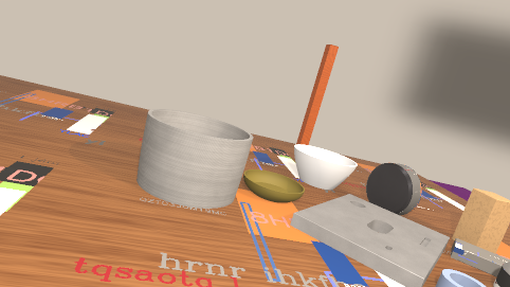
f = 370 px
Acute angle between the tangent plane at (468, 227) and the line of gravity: 0 deg
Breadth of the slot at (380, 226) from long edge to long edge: 27 millimetres
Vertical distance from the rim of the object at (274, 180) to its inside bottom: 17 millimetres
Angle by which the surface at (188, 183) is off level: 87 deg
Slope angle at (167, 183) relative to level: 87 deg
